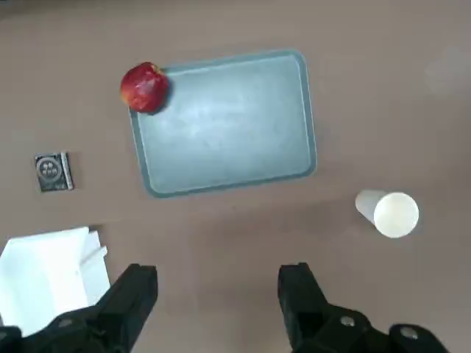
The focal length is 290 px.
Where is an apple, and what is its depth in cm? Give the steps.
Location: (145, 87)
Edges: (128, 105), (162, 71)
Apparent size = sqrt((162 - 128)^2 + (105 - 71)^2) = 48 px
Physical size ≈ 9.0 cm
Depth = focal length * physical size / apparent size = 290 * 9.0 / 48 = 54.4 cm
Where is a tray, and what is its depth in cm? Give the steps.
Location: (229, 121)
Edges: (134, 137), (311, 110)
Apparent size = sqrt((311 - 134)^2 + (137 - 110)^2) = 179 px
Physical size ≈ 35.6 cm
Depth = focal length * physical size / apparent size = 290 * 35.6 / 179 = 57.7 cm
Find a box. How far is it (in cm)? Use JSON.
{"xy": [48, 279], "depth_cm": 59.6}
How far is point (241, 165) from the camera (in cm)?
57.4
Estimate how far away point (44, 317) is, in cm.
57.9
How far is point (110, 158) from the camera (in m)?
0.572
